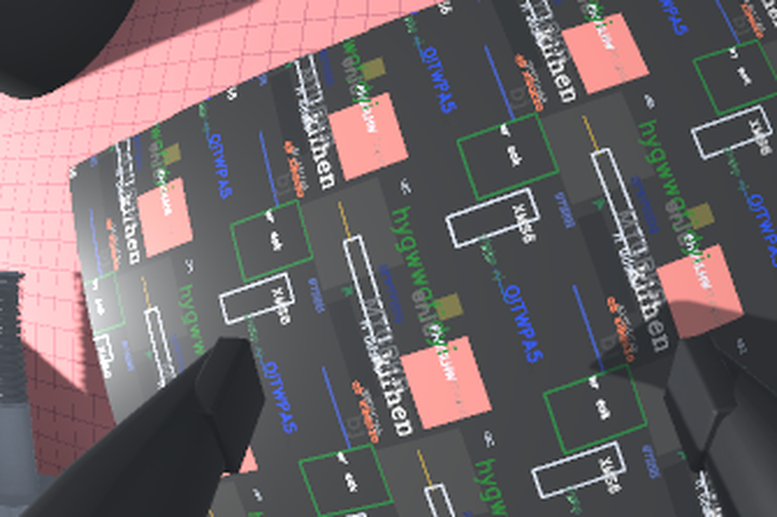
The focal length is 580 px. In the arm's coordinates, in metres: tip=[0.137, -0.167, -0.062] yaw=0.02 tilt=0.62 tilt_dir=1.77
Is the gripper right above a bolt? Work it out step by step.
Bolt: pixel (3, 416)
Going straight down, the gripper lands at: (482, 357)
Error right in the image ≈ -0.138 m
Error up in the image ≈ -0.028 m
Image right, in the arm's axes = (cos(yaw), sin(yaw)) = (cos(0.02), sin(0.02)) = (1.000, 0.020)
Image up, in the arm's axes = (-sin(yaw), cos(yaw)) = (-0.020, 1.000)
Move = error right * image right + error up * image up = -0.138 * (1.000, 0.020) + (-0.028) * (-0.020, 1.000) = (-0.137, -0.031) m
Target = tip + move = (0.137, -0.167) + (-0.137, -0.031) = (0.000, -0.198) m
Length of the move = sqrt((-0.137)^2 + (-0.031)^2) = 0.140 m
Lined up (within 0.02 m)? 0.140 >= 0.02, so no
